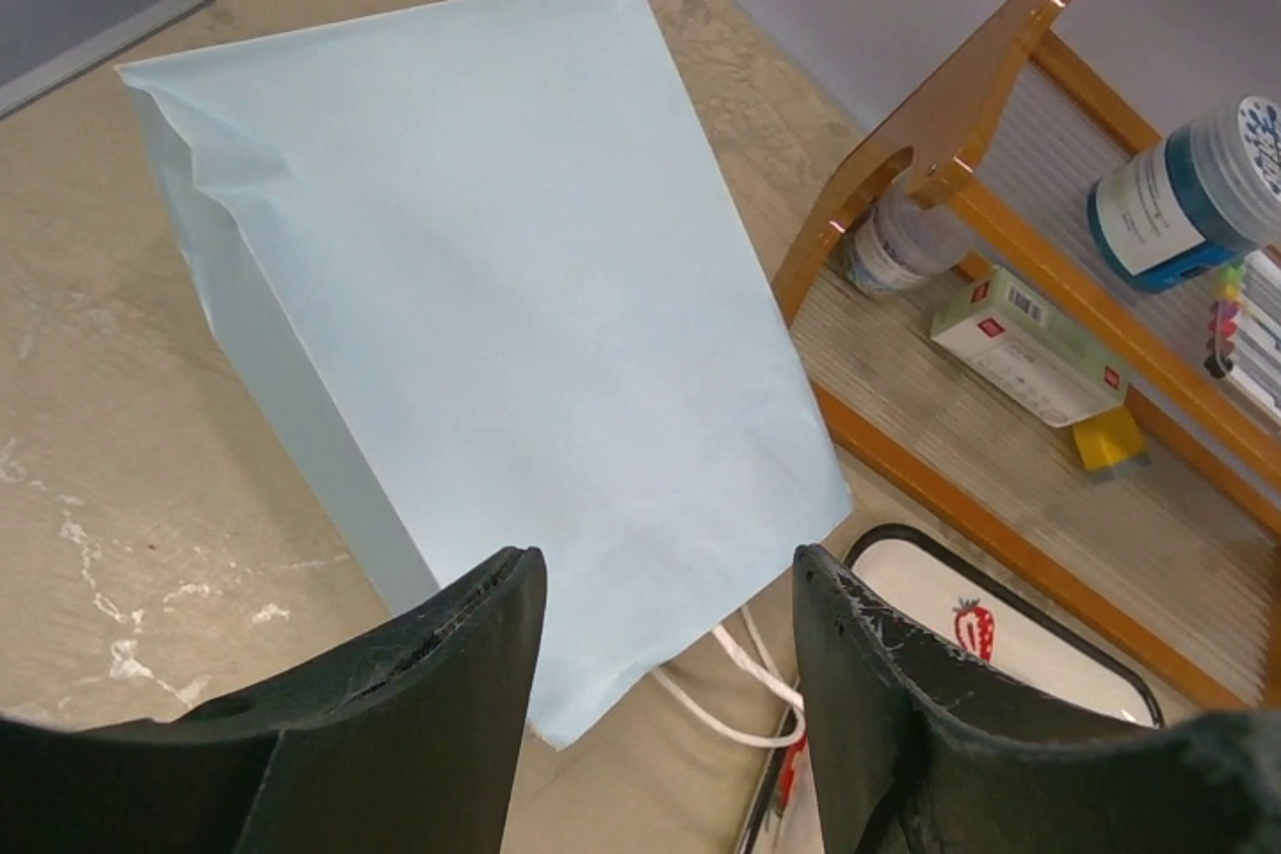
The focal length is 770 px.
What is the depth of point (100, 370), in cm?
30.8
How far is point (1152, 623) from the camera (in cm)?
52.8
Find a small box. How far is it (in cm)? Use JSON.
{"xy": [1000, 328], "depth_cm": 45.8}
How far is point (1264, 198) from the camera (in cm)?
30.8
